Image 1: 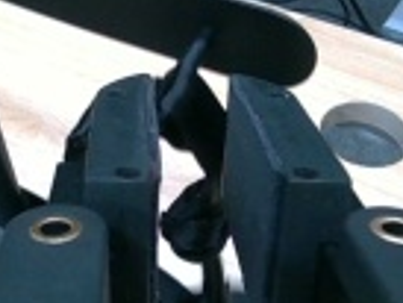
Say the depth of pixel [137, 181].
3.0 inches
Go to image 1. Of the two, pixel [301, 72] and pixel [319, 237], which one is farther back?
pixel [301, 72]
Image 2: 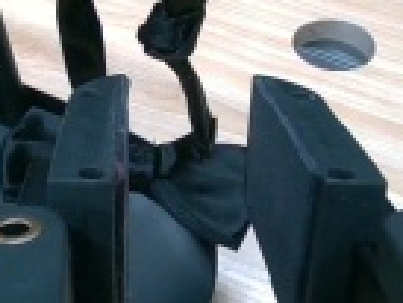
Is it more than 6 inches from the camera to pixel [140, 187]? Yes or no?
yes
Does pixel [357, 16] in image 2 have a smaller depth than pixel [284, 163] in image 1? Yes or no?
no
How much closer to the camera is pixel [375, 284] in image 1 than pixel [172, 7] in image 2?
4.8 inches
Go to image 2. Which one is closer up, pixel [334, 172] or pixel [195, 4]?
pixel [334, 172]
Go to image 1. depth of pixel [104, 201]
3.0 inches
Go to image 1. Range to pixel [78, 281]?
2.5 inches
